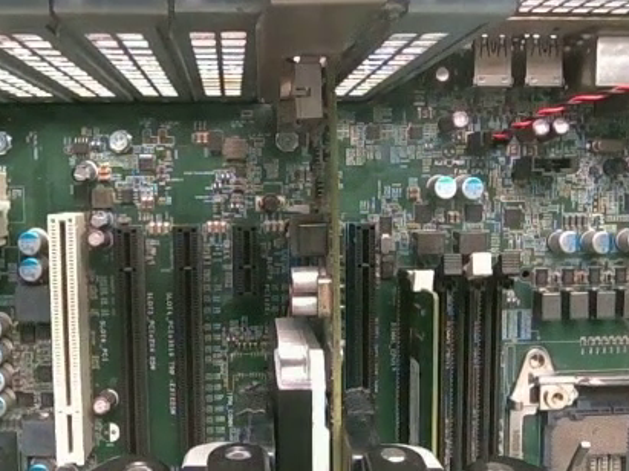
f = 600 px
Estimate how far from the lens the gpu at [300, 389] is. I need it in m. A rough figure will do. The gpu at [300, 389] is at a depth of 0.13 metres.
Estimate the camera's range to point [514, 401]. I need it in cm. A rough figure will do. Point [514, 401] appears at a camera distance of 23 centimetres.
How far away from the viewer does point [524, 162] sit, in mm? Along the camera's viewing axis, point [524, 162] is 222 millimetres out.
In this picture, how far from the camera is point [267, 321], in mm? In this image, the depth of point [267, 321] is roughly 218 millimetres.
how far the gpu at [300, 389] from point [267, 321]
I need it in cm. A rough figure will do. distance from the gpu at [300, 389] to point [267, 321] is roughly 9 centimetres
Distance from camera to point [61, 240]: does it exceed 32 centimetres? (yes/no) No
